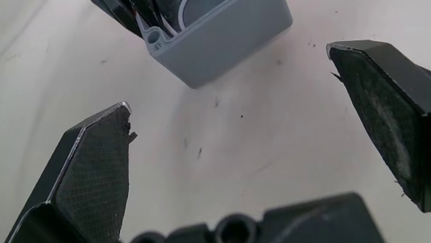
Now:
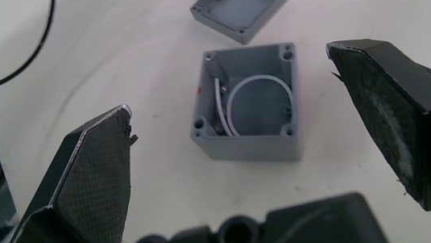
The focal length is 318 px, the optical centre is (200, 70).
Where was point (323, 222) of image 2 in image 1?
on the gripper
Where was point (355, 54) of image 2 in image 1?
on the gripper
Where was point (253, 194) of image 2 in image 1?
[268, 56]
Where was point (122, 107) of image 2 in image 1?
on the gripper
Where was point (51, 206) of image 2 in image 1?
on the gripper
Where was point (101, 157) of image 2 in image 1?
on the gripper
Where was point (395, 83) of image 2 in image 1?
on the gripper
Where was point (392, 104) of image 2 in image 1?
on the gripper
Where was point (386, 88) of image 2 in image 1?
on the gripper
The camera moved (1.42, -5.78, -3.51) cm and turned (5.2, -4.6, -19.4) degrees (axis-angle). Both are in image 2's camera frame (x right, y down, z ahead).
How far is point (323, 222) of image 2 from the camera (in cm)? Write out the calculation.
Same point in image 1: it moves with the camera, so can't triangulate
Depth ≈ 4.6 cm
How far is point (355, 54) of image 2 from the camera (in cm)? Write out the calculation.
Same point in image 1: it moves with the camera, so can't triangulate
Depth ≈ 8.3 cm
